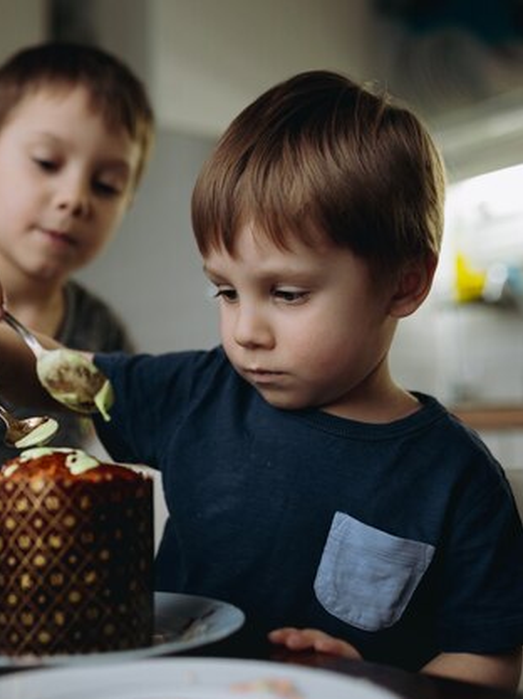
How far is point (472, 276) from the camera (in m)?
3.185
